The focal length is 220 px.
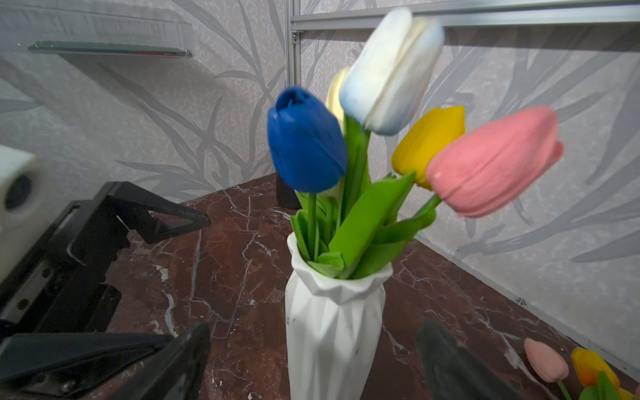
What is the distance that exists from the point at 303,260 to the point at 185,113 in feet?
2.043

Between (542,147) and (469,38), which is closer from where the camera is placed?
(542,147)

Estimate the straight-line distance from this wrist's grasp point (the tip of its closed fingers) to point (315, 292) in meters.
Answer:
0.043

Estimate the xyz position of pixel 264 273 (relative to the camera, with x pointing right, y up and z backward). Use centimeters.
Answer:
(-9.0, -12.8, -42.8)

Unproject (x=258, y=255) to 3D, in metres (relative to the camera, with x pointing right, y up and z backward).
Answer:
(-0.110, -0.105, -0.465)

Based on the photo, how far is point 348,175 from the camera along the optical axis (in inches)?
4.43

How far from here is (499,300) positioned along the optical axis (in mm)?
389

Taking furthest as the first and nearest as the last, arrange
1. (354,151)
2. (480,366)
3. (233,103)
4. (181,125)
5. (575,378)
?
(233,103) > (181,125) > (575,378) > (354,151) > (480,366)

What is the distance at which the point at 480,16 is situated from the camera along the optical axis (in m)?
0.320

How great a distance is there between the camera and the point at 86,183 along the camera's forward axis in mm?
537

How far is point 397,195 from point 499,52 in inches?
16.12

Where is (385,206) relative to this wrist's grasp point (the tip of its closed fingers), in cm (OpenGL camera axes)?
(3.3, 4.9, -0.4)

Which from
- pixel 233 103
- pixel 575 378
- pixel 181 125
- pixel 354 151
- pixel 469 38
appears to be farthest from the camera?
pixel 233 103

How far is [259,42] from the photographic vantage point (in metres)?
0.638

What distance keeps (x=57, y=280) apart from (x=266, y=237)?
357 millimetres

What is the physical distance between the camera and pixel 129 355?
0.483 ft

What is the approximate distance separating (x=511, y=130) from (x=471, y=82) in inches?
15.68

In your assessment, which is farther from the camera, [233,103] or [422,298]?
[233,103]

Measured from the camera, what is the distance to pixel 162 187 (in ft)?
2.107

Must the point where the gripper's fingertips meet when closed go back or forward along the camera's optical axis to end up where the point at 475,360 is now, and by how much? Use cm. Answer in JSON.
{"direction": "back", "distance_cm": 2.6}

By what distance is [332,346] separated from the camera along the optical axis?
0.511 feet

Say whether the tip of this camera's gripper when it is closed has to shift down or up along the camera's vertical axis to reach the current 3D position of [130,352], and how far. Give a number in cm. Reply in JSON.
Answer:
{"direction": "down", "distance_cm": 4.2}

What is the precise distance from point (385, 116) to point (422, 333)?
84 millimetres

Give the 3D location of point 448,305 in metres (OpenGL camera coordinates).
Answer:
(0.231, -0.165, -0.380)

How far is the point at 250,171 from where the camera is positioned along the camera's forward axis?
0.790 metres

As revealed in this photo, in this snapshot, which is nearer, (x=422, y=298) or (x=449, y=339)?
(x=449, y=339)

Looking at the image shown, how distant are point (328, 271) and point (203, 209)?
21.45 inches
